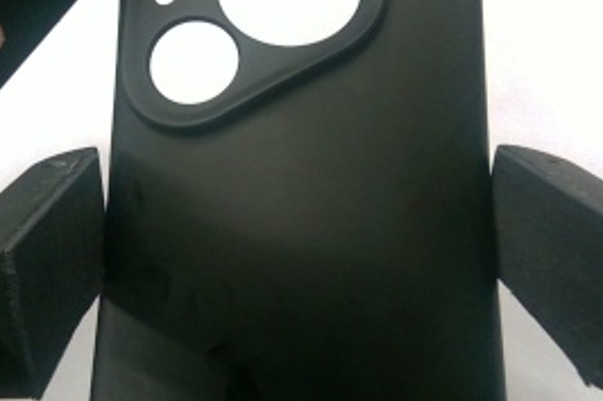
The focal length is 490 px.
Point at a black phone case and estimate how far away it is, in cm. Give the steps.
Position in the image: (298, 336)
Endpoints: (112, 185), (488, 185)
Size in the image = 488 - 112 = 376 px
Real size ≈ 7.0 cm
Distance = focal length · real size / size in the image = 490 · 7.0 / 376 = 9.1 cm
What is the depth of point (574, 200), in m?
0.074
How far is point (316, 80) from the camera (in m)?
0.091
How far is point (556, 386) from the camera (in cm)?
14.5
